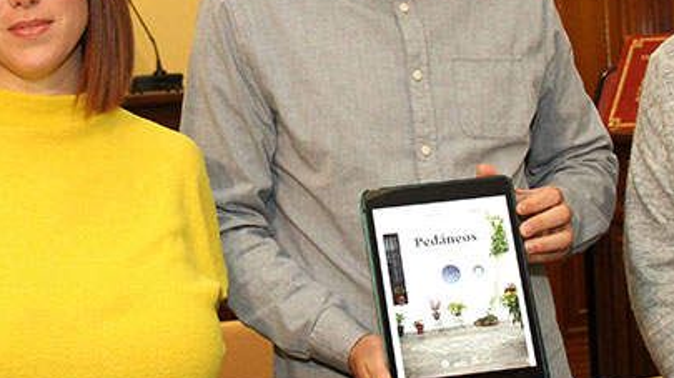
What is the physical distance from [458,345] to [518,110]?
1.22 ft

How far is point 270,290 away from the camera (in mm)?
1621

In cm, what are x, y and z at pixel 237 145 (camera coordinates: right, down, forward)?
(-13, -5, 169)

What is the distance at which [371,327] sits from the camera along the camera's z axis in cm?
165

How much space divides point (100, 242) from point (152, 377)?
0.50 ft

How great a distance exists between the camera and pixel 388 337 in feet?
5.01

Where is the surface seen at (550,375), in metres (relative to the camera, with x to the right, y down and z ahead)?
(0.27, 0.24, 1.70)

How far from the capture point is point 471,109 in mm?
1725

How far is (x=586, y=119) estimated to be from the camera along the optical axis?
1860 millimetres

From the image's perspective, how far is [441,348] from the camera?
152cm

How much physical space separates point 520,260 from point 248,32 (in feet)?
1.51

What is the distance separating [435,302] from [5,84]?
1.78 feet

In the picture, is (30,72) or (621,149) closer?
(30,72)

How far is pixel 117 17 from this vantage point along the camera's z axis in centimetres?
154

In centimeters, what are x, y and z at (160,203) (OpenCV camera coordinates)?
(-20, 2, 150)

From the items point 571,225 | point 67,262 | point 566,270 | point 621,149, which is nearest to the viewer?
point 67,262

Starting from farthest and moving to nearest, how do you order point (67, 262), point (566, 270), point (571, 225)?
point (566, 270)
point (571, 225)
point (67, 262)

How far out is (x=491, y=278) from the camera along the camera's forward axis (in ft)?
5.13

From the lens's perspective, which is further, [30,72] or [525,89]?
[525,89]

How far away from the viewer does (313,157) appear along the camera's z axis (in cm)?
168

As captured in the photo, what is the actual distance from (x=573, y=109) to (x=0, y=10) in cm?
80

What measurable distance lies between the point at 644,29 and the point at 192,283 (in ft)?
20.6
